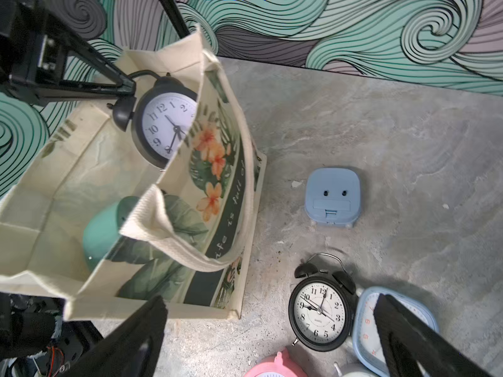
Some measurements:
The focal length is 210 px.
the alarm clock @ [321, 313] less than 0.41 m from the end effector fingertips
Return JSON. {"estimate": true}
